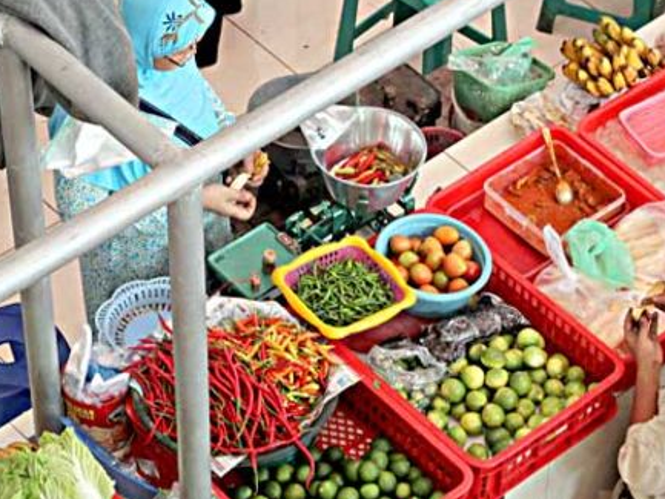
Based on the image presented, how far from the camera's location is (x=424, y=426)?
15.1 ft

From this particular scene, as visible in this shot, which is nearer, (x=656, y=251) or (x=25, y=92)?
(x=25, y=92)

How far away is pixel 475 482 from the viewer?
14.8ft

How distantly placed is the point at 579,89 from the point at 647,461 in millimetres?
1453

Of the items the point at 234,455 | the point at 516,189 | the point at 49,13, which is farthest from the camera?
the point at 516,189

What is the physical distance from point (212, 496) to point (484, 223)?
1347 mm

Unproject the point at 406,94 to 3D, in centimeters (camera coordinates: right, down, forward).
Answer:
(23, -48, 604)

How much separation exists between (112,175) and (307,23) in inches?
110

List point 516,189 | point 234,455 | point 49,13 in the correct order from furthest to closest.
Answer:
point 516,189 > point 234,455 > point 49,13

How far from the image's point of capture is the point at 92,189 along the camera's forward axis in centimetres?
495

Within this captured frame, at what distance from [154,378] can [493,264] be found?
1023 millimetres

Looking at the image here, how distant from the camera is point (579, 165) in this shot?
209 inches

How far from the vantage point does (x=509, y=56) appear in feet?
19.2

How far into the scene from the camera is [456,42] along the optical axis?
24.1 ft

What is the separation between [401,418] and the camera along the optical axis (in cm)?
462

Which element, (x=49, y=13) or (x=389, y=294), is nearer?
(x=49, y=13)

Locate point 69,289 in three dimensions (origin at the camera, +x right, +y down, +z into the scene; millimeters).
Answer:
(-883, 134, 6580)

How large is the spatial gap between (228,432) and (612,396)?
98 centimetres

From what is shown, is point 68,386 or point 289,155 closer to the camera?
point 68,386

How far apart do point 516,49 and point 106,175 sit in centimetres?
154

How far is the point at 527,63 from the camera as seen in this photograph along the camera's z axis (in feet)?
19.2

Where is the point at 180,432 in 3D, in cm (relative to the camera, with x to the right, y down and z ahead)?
(-31, 37, 398)

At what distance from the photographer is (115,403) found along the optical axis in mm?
4490
